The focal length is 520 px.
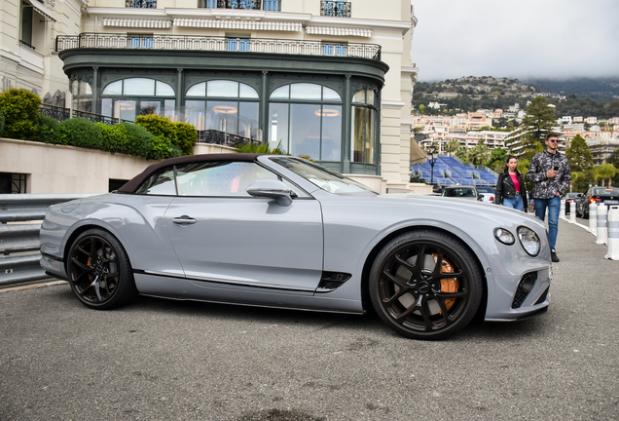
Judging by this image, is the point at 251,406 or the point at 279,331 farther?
the point at 279,331

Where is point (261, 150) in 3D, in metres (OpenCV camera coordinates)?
(-1.59, -1.97, 17.03)

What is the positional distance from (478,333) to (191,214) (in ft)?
7.70

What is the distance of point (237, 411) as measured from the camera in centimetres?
242

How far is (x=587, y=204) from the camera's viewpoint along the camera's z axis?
24391 millimetres

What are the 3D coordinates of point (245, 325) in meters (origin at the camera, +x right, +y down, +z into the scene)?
(-0.49, 0.88, 3.94)

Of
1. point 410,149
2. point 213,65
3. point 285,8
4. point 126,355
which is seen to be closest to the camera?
point 126,355

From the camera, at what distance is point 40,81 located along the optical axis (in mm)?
20344

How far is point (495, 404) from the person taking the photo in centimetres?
248

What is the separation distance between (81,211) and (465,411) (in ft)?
11.9

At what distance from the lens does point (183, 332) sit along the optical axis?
12.3 feet

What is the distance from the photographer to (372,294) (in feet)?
11.8

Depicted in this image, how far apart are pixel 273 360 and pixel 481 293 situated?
1431 mm

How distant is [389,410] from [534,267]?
1617mm

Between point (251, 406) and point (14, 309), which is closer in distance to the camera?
point (251, 406)

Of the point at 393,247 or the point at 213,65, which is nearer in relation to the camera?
the point at 393,247

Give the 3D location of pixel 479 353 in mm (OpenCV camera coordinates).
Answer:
(1070, 898, 3258)

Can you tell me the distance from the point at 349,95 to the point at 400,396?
2242cm

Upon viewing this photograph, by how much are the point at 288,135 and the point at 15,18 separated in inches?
514

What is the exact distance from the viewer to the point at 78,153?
1379 centimetres

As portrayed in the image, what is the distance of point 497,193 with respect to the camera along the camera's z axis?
9062mm

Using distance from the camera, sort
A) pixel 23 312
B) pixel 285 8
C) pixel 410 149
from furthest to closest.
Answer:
pixel 410 149
pixel 285 8
pixel 23 312

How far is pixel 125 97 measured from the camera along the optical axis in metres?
22.8
